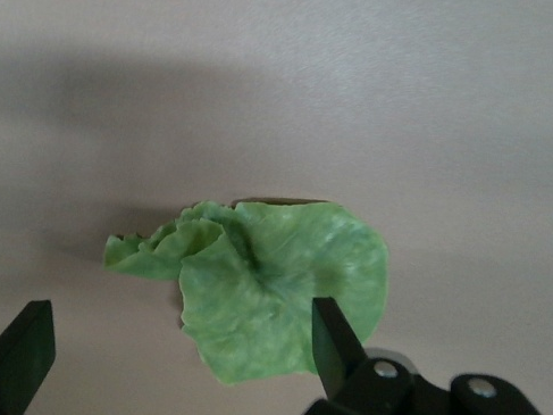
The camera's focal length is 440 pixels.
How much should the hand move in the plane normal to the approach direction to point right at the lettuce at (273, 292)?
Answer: right: 4.3 centimetres, down: 2.4 centimetres
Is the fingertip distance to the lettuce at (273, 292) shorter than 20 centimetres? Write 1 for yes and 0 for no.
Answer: 1
